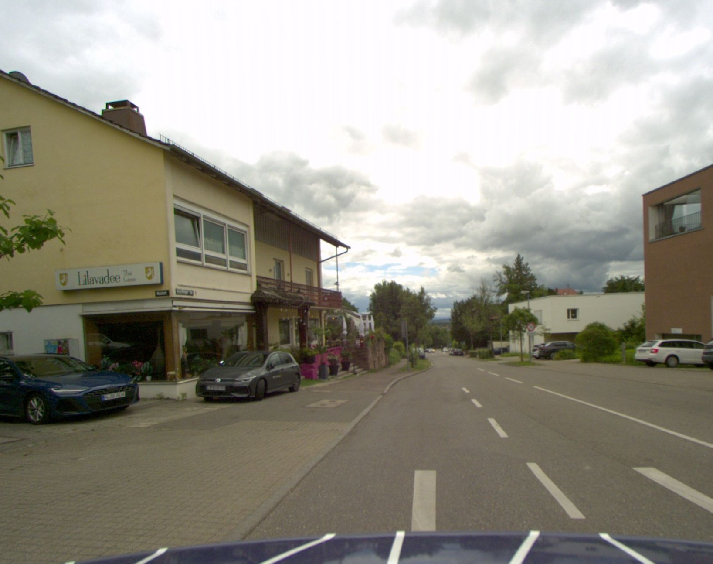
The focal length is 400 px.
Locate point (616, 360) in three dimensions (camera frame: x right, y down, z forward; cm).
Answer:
(1791, 529, 2492)

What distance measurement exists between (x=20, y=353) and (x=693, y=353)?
2749 centimetres

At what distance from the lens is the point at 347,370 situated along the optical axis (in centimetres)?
2268

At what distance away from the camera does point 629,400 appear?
957 cm

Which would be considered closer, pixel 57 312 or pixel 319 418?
pixel 319 418

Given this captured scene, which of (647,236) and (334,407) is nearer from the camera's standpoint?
(334,407)

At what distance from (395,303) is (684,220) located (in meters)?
51.5

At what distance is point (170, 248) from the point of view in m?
12.1

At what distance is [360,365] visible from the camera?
991 inches

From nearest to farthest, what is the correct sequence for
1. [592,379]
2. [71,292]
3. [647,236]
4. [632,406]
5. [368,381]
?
[632,406], [71,292], [592,379], [368,381], [647,236]

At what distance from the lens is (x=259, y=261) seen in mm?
19533

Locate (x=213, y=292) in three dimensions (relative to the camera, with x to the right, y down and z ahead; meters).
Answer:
(-4.58, 0.42, 13.75)

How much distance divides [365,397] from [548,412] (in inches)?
237

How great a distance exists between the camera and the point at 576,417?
299 inches

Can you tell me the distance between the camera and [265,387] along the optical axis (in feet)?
38.9

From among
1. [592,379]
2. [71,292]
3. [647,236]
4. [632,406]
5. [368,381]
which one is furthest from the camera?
[647,236]

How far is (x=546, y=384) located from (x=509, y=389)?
2.32m

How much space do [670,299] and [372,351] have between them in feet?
64.6

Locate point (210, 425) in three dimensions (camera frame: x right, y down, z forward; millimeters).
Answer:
(-3055, 3091, 8554)

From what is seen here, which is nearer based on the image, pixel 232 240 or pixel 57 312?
pixel 57 312

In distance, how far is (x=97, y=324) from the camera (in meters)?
12.9

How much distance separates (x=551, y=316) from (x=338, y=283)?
34.0 m

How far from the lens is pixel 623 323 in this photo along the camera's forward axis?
45.5 meters
